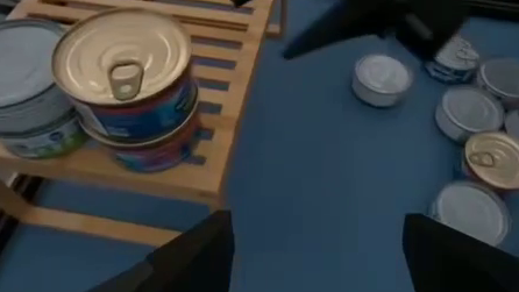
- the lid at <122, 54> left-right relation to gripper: Left
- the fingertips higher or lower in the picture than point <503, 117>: Lower
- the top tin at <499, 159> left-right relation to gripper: Right
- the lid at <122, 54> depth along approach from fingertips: 6 inches
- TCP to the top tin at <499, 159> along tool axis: 13 inches
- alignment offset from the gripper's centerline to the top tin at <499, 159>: Right: 10 inches, down: 4 inches
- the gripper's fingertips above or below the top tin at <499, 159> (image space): Below
